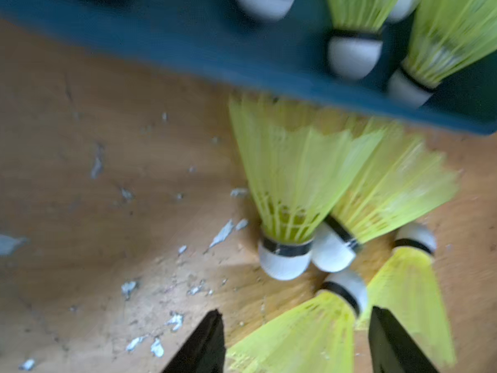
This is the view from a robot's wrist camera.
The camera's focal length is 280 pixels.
[request] Give the straight-line distance between the shuttlecock at (292,359) and the tool tip. Give it in m. Round it.
[reply] 0.05
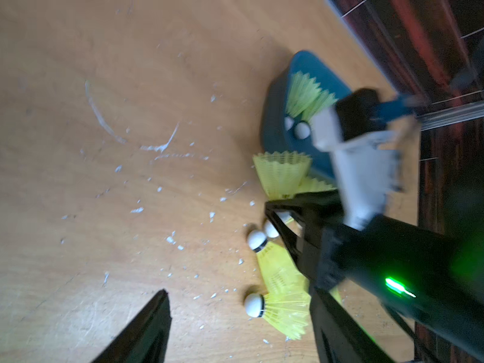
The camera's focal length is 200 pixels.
[request] Give the straight-line distance between the shuttlecock at (282,168) and the tool tip. Give it in m. Round it.
[reply] 0.15
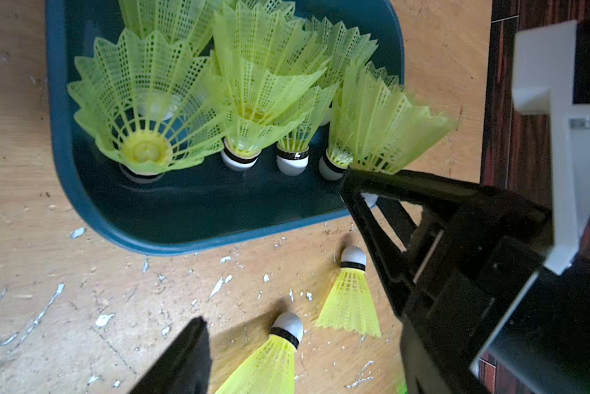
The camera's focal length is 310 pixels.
[request] Give the straight-line distance between the shuttlecock at (350,310) and the tool tip. Give it in m. Round it.
[reply] 0.22
